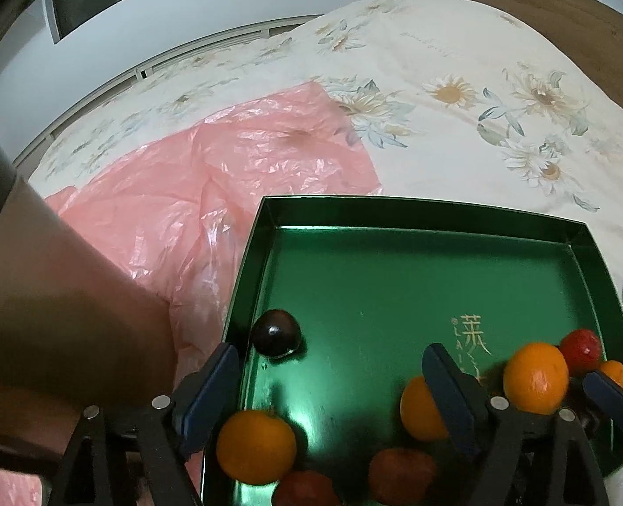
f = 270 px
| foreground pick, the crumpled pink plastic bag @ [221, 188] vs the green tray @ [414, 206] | The green tray |
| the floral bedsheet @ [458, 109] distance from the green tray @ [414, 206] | 27.4 cm |
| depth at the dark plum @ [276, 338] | 14.0 cm |
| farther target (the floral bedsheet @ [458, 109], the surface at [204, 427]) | The floral bedsheet @ [458, 109] |
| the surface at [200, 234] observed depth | 19.4 cm |
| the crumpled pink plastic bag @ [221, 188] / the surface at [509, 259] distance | 24.9 cm |
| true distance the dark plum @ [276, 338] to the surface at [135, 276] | 15.5 cm |
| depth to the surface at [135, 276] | 20.4 cm |
